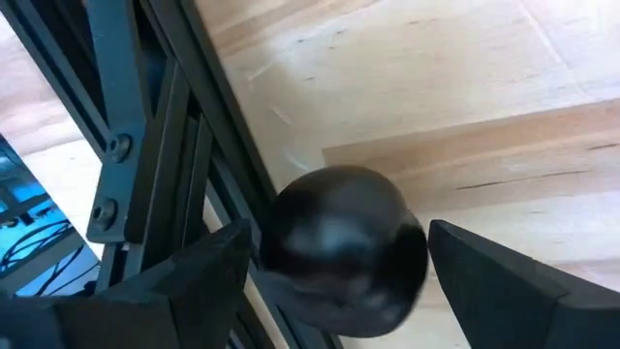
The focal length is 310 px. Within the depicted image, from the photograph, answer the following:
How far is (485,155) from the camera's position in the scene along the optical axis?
99 millimetres

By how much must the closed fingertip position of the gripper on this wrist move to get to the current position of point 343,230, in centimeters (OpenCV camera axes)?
(-0.2, -0.5, -2.5)

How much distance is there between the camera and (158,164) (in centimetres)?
9.0

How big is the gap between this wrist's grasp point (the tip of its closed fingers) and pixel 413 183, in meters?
0.03

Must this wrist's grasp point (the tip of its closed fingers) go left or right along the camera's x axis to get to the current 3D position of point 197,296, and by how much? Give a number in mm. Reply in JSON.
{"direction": "left", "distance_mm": 35}

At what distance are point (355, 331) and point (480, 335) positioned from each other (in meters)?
0.03

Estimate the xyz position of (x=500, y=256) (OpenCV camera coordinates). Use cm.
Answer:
(4.6, 1.9, 7.6)

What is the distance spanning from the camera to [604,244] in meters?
0.10

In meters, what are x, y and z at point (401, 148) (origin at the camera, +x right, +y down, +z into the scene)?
(0.030, -0.010, 0.107)

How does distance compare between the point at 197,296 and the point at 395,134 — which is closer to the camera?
the point at 197,296

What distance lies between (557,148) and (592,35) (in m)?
0.03

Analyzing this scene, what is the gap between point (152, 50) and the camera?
9.9 centimetres

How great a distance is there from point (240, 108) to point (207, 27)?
3.0 cm

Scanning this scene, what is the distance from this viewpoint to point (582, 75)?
80 millimetres

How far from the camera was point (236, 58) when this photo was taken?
0.362 ft

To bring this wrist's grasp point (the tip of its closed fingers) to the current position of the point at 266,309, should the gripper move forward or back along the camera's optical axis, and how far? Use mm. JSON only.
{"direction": "forward", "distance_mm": 58}

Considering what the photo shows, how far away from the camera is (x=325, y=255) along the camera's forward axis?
0.273ft

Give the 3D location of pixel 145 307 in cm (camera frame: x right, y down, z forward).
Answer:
(-2.7, 2.1, 5.1)

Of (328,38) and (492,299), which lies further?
(328,38)

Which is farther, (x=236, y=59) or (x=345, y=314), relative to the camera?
(x=236, y=59)

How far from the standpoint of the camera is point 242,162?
12.6cm

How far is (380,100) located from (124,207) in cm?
8.1

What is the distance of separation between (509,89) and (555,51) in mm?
13

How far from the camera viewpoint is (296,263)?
86 millimetres

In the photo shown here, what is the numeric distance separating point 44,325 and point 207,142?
0.269ft
